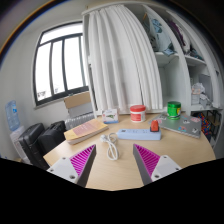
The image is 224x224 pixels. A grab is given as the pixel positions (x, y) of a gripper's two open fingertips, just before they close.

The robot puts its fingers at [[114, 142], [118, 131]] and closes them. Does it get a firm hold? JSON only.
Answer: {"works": false, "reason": "slips"}

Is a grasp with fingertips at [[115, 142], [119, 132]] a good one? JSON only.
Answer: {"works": false, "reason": "off_balance"}

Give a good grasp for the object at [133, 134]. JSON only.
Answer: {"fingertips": [[147, 128], [161, 127]]}

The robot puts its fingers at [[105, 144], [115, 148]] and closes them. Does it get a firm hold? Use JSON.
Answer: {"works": false, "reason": "too_narrow"}

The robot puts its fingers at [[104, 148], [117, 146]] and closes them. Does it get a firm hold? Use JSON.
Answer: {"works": true}

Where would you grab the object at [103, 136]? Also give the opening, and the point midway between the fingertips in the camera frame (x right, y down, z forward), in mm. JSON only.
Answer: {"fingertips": [[101, 146], [118, 145]], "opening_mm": 69, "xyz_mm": [-9, 135, 325]}

